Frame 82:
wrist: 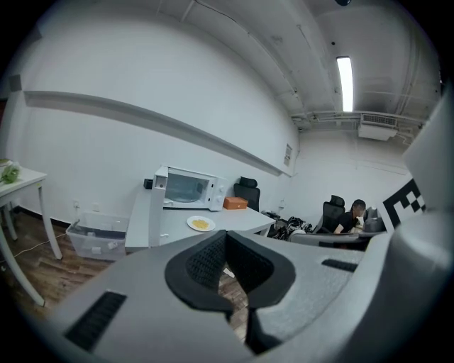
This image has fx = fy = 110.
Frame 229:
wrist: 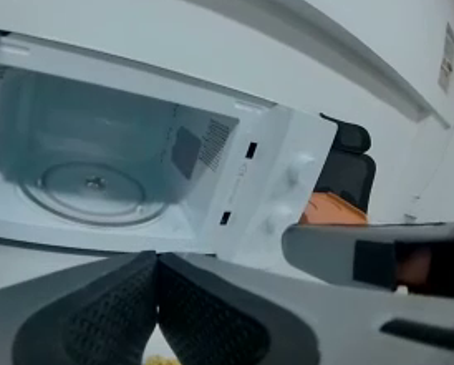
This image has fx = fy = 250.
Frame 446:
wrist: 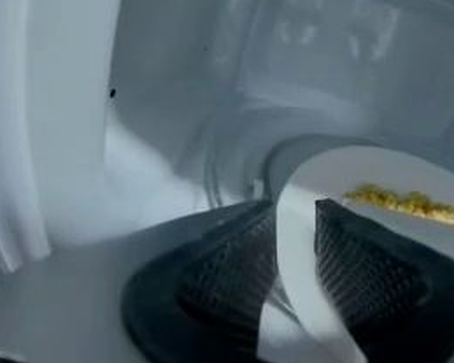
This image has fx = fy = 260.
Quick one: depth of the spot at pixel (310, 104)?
0.29m
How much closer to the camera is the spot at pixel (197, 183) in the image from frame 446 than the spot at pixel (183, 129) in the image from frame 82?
1.02m
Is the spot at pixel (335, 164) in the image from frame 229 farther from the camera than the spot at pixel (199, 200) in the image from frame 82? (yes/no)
yes
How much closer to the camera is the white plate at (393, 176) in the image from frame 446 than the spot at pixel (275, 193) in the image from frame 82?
2.61m
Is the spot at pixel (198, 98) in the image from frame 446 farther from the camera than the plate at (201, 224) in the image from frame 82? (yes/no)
no
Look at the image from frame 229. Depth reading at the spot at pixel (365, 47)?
1.22m
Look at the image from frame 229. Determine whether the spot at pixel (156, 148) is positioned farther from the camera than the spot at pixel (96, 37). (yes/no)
no
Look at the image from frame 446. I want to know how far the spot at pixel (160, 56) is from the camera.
0.13m
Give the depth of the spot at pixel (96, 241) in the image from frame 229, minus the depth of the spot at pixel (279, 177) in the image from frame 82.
-2.43m
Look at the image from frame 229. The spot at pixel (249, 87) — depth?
1.10m
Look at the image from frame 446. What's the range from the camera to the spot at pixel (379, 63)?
0.24m
